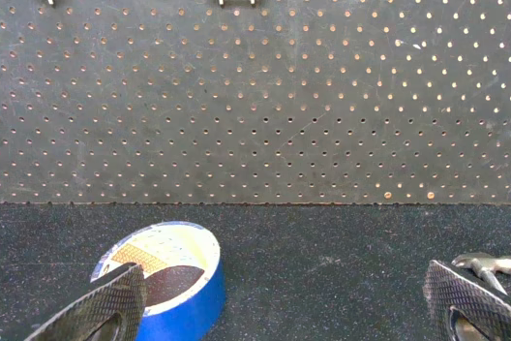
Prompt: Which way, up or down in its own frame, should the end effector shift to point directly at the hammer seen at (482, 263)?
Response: down

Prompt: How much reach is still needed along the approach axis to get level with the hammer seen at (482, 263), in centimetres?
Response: approx. 13.2 centimetres

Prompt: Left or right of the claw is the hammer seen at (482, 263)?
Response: right

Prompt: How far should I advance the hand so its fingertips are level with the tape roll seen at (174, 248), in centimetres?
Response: approx. 14.0 centimetres

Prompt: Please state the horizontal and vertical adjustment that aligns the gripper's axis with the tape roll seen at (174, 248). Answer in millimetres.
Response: left by 102 millimetres / down by 122 millimetres

